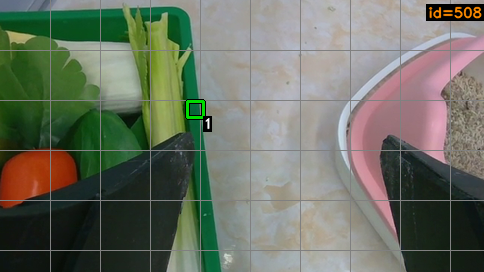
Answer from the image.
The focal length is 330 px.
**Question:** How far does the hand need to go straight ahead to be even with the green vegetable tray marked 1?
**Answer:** 0.113 m

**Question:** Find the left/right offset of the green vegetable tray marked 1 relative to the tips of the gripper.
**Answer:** Left by 0.086 m

